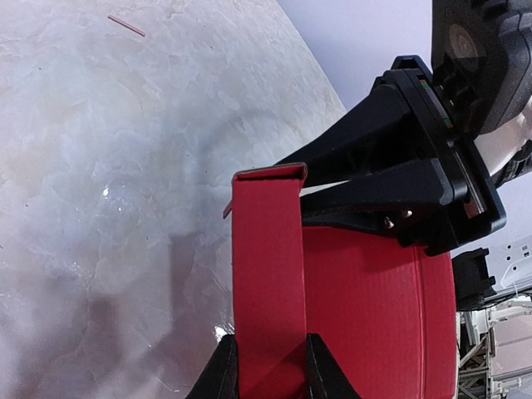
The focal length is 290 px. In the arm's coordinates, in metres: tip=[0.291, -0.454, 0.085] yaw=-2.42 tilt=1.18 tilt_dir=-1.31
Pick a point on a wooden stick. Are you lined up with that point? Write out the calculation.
Wooden stick: at (113, 18)
Going straight down, the gripper lands at: (168, 344)
Offset right in the picture ≈ -0.098 m
Offset up in the picture ≈ 0.207 m
Picture right, in the arm's axes = (cos(yaw), sin(yaw)) = (cos(-2.42), sin(-2.42)) = (-0.751, -0.661)
Picture up, in the arm's axes = (-sin(yaw), cos(yaw)) = (0.661, -0.751)
Move = offset right × picture right + offset up × picture up = -0.098 × (-0.751, -0.661) + 0.207 × (0.661, -0.751) = (0.210, -0.091) m
New position = tip + move = (0.291, -0.454) + (0.210, -0.091) = (0.501, -0.545) m
Distance to move = √(0.210² + (-0.091)²) = 0.229 m
Lined up (within 0.02 m)? 0.229 ≥ 0.02, so no
